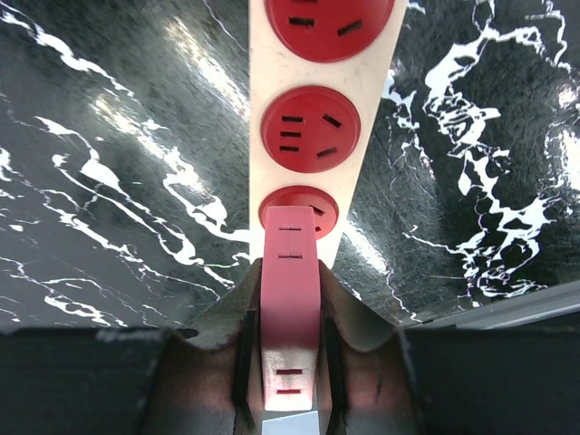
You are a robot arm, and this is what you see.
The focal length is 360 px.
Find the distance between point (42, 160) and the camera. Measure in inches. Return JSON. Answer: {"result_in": 7.0}
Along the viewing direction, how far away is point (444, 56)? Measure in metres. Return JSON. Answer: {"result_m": 0.141}
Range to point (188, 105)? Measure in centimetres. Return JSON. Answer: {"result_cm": 15.6}
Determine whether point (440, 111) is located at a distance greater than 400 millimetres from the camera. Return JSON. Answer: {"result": false}
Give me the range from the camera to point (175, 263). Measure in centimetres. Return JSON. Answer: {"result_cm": 24.1}
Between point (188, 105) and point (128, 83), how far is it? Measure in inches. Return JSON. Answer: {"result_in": 1.0}
